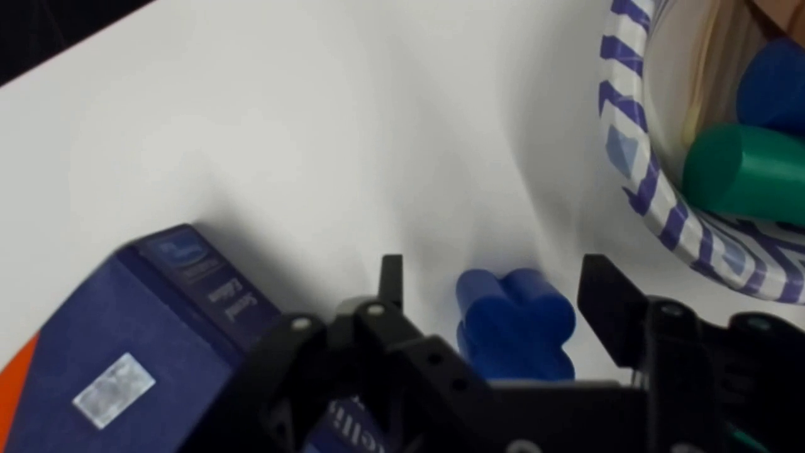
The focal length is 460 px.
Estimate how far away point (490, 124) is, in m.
0.182
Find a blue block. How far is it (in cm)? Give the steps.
Position in the image: (519, 333)
Edges: (458, 324), (575, 324)
Size in the image = 575 - 458 = 117 px
Actual size ≈ 4.1 cm
Depth = focal length * actual size / size in the image = 460 * 4.1 / 117 = 16.1 cm
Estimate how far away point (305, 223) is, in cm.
18.9
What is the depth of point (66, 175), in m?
0.185
